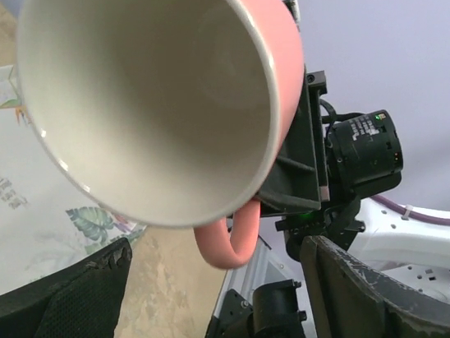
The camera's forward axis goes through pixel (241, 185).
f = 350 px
[request] What translation vector, in inches, points from the camera to the looped handle? Axes: x right, y down, z forward.
[reply] (-0.2, 1.0, 5.2)
[request] Position of the salmon mug w.r.t. the fingertips, camera axes x right, y down, z forward, in inches.
[reply] (-1.0, -2.9, -0.3)
